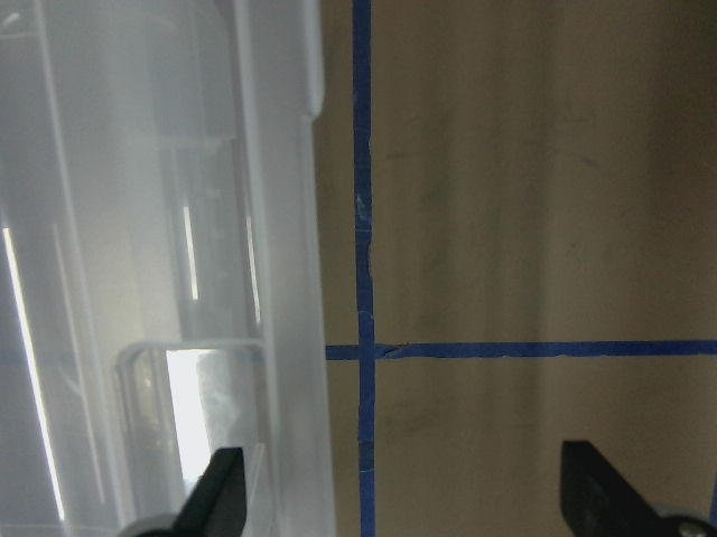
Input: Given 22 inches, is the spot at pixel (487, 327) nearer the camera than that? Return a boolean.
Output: true
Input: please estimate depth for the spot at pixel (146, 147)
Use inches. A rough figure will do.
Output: 12 inches
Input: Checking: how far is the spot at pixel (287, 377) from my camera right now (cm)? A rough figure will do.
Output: 33 centimeters
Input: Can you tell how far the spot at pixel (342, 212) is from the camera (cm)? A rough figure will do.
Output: 31 centimeters
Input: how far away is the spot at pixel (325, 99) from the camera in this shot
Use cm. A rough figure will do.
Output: 29 centimeters
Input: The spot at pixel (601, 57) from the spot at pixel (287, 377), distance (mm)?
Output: 262 millimeters
